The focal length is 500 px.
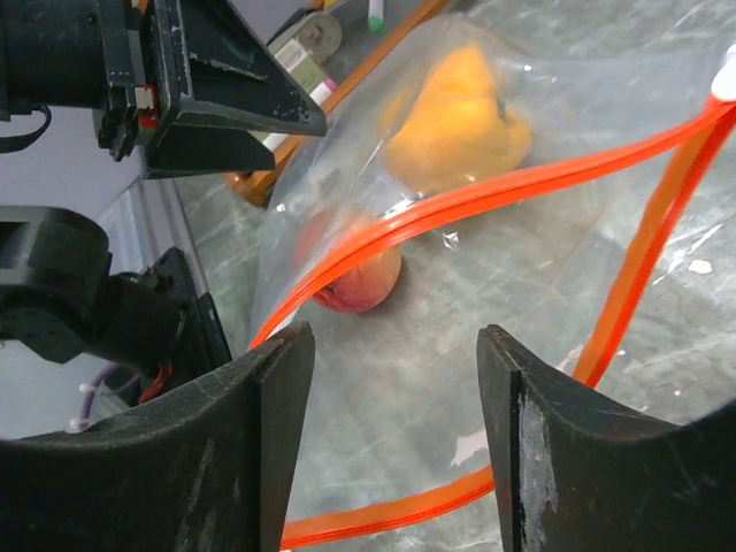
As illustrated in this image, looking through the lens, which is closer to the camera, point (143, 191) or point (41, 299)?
point (41, 299)

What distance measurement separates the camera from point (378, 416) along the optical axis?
285 millimetres

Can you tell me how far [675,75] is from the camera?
0.27 metres

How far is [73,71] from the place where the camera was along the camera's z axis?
0.763ft

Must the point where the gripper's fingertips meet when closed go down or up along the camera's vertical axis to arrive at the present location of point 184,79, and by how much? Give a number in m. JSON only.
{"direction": "up", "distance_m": 0.101}

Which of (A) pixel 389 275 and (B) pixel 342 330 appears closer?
(A) pixel 389 275

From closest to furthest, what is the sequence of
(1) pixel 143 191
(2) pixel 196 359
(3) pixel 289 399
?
(3) pixel 289 399
(2) pixel 196 359
(1) pixel 143 191

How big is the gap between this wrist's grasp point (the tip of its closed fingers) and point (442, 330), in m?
0.14

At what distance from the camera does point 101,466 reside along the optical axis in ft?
0.17

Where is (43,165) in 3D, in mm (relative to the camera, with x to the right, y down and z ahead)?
(-360, -124, 587)

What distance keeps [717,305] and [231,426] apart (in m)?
0.21

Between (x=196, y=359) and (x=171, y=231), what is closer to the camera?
(x=196, y=359)

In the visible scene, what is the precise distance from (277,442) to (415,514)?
0.524 feet

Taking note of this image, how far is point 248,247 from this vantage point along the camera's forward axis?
1.435ft

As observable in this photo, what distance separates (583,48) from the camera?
314 mm

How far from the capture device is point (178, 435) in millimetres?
72

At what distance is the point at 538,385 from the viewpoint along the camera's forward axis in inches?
3.56

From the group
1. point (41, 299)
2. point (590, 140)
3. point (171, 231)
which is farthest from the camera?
point (171, 231)

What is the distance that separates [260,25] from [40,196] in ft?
1.07

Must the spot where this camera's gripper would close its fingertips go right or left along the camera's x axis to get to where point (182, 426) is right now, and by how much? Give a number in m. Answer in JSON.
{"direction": "left", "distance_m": 0.036}

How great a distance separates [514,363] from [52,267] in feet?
1.04

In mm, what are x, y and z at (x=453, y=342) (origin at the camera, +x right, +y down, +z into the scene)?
(48, 37, 276)

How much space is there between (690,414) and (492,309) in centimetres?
10.7

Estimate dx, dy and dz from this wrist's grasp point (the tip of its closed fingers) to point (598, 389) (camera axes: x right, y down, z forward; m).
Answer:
(0.098, 0.034, 0.071)

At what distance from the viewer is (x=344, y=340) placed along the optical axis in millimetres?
325

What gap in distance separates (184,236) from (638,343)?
42.3cm

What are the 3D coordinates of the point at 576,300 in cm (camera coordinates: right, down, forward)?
(10.6, 1.3, 24.4)
